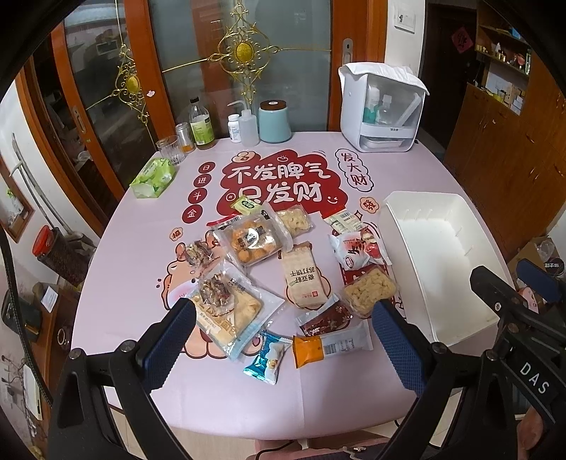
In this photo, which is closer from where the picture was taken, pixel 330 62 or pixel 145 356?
pixel 145 356

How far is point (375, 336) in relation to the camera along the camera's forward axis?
0.321m

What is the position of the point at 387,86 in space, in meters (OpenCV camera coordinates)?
(0.321, -0.466, 0.479)

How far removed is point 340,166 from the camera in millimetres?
602

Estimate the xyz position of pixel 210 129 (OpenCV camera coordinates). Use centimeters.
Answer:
(-25.0, -38.8, 66.8)

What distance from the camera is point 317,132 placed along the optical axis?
2.435 feet

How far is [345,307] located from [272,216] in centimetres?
21.4

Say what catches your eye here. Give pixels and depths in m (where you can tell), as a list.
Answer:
- white dispenser (382, 109): 0.542 m
- clear cookie pack (253, 239)
- tablecloth (141, 247): 0.453 m
- orange-ended bar (330, 347): 0.299 m
- dozen packets (304, 276): 0.383 m
- teal jar (274, 122): 0.635 m

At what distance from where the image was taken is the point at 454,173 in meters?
1.644

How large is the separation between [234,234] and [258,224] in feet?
0.158

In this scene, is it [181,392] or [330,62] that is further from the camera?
[330,62]

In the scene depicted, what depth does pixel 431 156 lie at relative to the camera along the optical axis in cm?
65.8

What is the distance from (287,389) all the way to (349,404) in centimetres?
10.3

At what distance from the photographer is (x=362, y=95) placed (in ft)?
1.597

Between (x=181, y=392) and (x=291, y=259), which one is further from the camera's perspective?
(x=291, y=259)

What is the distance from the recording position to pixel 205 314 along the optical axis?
33.2cm

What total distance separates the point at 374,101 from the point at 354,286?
0.560 meters

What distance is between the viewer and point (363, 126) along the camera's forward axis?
0.560 metres
